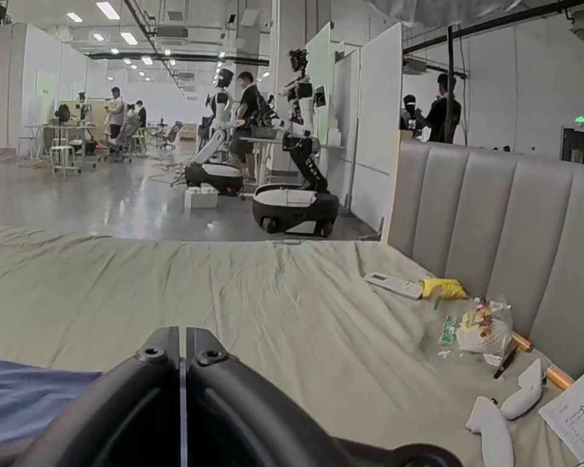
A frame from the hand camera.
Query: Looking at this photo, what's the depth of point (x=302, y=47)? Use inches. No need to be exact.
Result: 219 inches.
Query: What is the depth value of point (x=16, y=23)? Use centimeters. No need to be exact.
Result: 438 centimeters.
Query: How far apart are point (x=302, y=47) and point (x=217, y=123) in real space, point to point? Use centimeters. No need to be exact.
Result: 286 centimeters.
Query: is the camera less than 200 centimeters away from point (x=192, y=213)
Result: No.
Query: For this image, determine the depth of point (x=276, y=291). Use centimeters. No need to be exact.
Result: 76 centimeters.
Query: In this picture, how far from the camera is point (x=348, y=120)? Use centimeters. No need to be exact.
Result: 369 centimeters.
